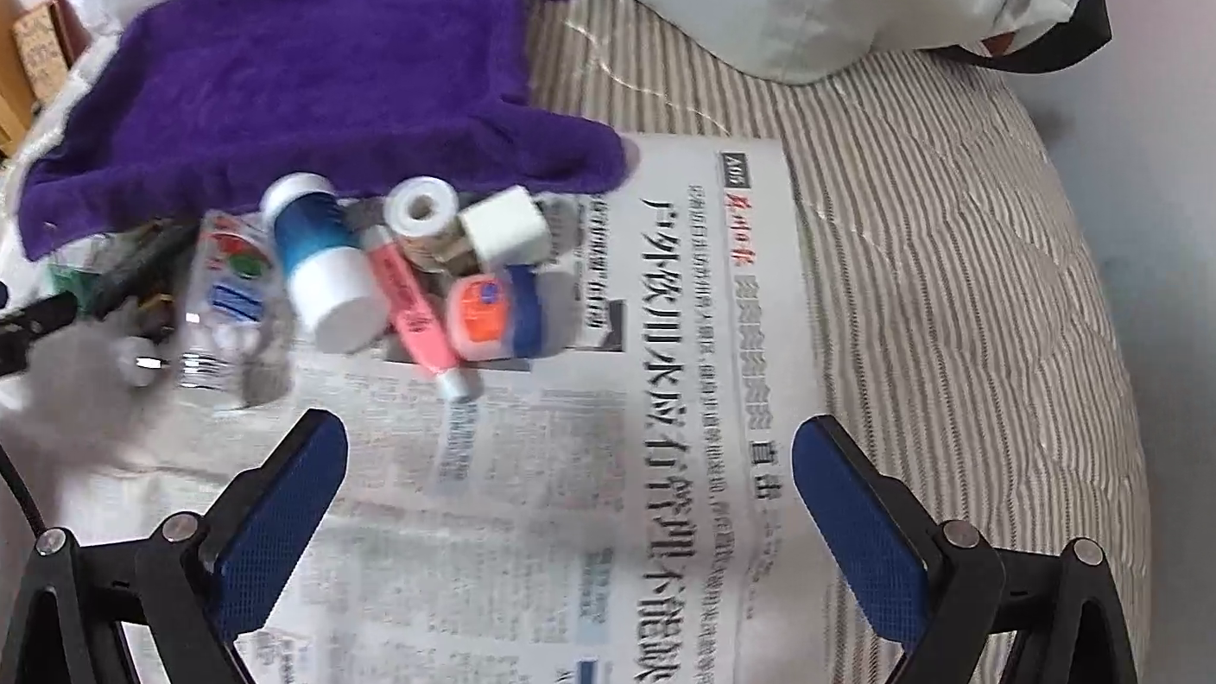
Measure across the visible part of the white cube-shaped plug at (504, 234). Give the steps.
Actual size ~ 3.0 cm
Edge pixels: (471, 249), (544, 217)
Size in pixels = sqrt((544 - 471)**2 + (249 - 217)**2) = 80 px
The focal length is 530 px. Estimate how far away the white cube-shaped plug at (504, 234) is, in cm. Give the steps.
Depth = focal length * actual size / size in pixels = 530 * 3.0 / 80 = 19.9 cm
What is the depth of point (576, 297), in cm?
21.5
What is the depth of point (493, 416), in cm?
18.9
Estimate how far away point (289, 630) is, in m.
0.14
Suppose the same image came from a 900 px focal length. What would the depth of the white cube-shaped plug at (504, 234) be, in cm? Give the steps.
Depth = focal length * actual size / size in pixels = 900 * 3.0 / 80 = 33.8 cm
